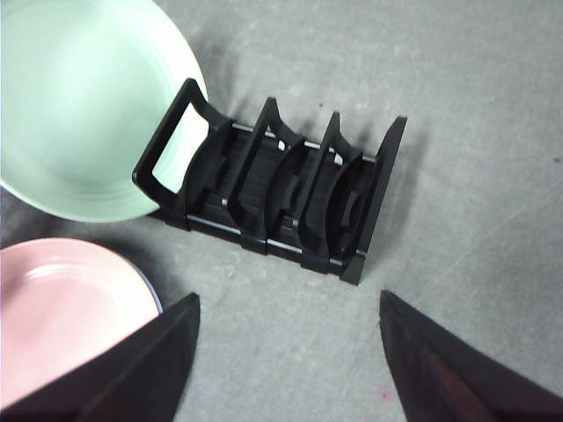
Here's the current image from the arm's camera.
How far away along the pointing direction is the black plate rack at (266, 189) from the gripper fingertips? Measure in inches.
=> about 8.4 inches
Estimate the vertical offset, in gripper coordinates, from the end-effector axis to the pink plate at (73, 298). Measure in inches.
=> down: 4.9 inches
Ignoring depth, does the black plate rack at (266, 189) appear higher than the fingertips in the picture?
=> yes
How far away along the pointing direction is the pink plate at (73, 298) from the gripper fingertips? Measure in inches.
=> about 7.5 inches
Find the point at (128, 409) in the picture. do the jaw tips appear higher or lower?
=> higher
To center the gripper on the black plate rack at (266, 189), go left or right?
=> left
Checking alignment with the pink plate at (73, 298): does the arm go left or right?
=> left
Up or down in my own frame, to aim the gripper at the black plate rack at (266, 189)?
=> down
